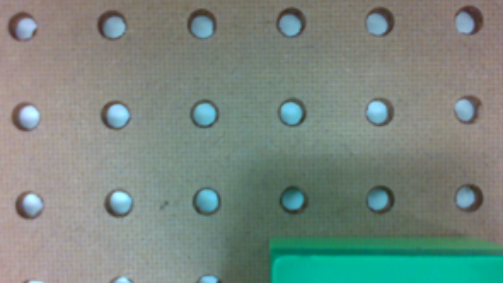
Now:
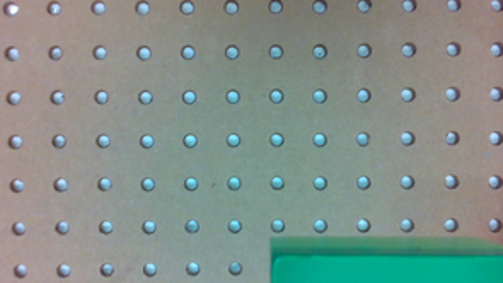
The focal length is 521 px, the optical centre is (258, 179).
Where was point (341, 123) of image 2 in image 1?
[424, 78]
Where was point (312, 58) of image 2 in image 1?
out of view
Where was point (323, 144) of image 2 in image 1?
[385, 120]
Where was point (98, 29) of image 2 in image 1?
out of view
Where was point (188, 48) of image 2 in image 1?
out of view
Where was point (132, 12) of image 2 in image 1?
out of view
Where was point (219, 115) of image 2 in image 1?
[174, 62]
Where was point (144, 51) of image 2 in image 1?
out of view
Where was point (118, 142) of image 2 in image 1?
out of view
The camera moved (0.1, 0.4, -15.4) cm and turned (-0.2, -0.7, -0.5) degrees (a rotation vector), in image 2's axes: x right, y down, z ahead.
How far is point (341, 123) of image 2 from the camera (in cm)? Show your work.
Same point in image 1: (424, 78)
Lens distortion: small
Corrected for the turn = (424, 78) rotated by (0.2, 0.7, 0.5) degrees = (432, 77)
Parallax in x = 432 - 341 = 91 px
Pixels from centre = 432 - 258 = 174 px
Depth = (focal length * move right - pixels from centre * move ahead) / parallax = (521 * 0.1 - 174 * (-15.4)) / 91 = (52.1 - (-2679.6)) / 91 = 2731.7 / 91 = 30.0 cm
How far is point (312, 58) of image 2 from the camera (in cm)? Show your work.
Same point in image 1: out of view, so can't triangulate
Depth ~ 30.2 cm
